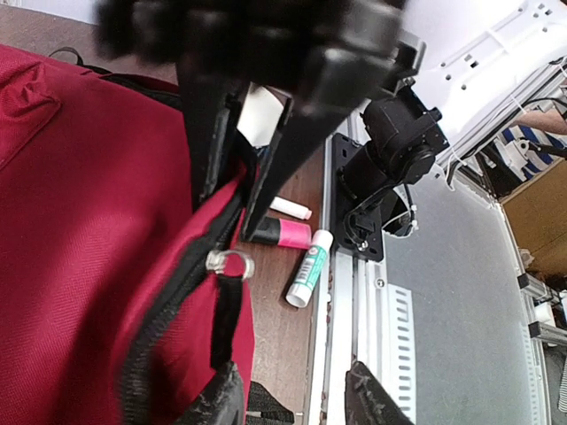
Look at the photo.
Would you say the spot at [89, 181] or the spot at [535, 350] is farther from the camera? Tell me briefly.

the spot at [535, 350]

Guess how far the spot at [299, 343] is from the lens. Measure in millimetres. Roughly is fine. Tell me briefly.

Depth: 244 millimetres.

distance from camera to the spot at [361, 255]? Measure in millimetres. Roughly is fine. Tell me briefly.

About 321 millimetres from the camera.

